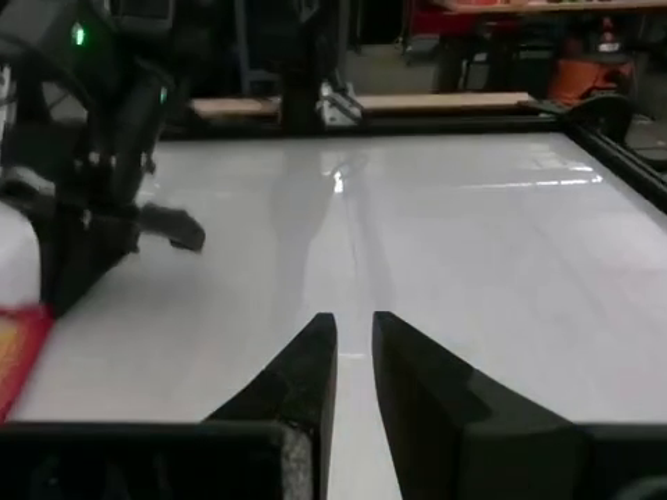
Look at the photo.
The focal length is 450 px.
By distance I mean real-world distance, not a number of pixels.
The spot at pixel <603, 193> lies at a distance from the spot at pixel <341, 439> of about 40.2 centimetres.
Given the spot at pixel <225, 286> and the spot at pixel <303, 429>, the farther one from the lens is the spot at pixel <225, 286>.
Looking through the camera, the spot at pixel <471, 111> is about 65.3 centimetres away.
Measured from the camera, the spot at pixel <216, 122> is 59.7 centimetres away.
